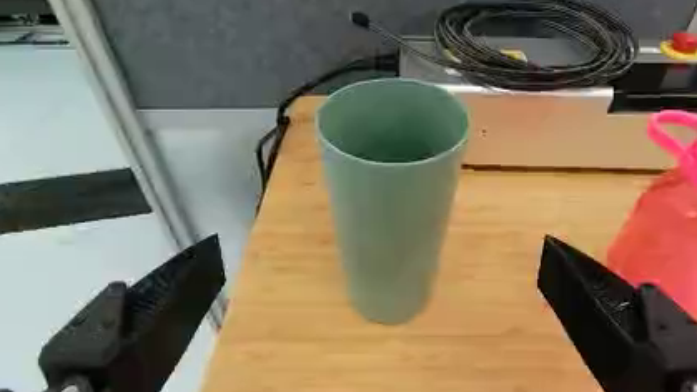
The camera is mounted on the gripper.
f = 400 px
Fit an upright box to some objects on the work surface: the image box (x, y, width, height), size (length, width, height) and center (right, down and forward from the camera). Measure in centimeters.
- green plastic cup: [316, 78, 153, 246]; [8.9, 8.6, 16.5]; [3.0, 1.4, 27.7] cm

